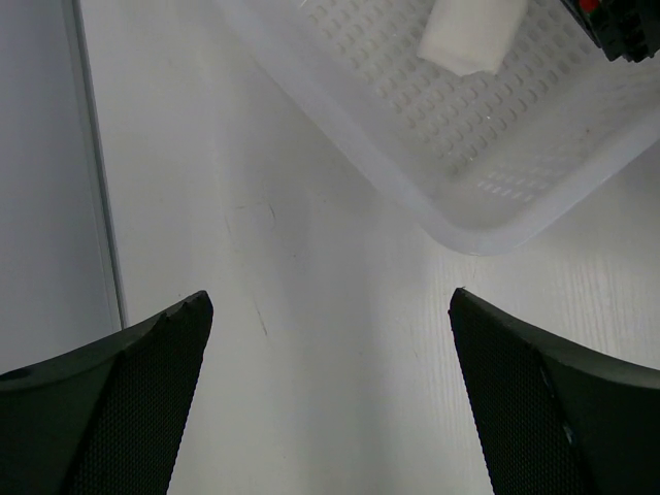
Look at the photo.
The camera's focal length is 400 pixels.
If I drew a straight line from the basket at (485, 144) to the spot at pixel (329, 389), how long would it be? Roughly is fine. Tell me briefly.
roughly 9 in
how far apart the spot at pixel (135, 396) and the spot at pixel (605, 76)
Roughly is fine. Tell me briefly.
Around 13 in.
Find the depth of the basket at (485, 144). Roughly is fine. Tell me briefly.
12 in.
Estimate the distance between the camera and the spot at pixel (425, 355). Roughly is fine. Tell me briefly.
I'd say 12 in.
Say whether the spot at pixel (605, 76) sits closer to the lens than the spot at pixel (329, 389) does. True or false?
true
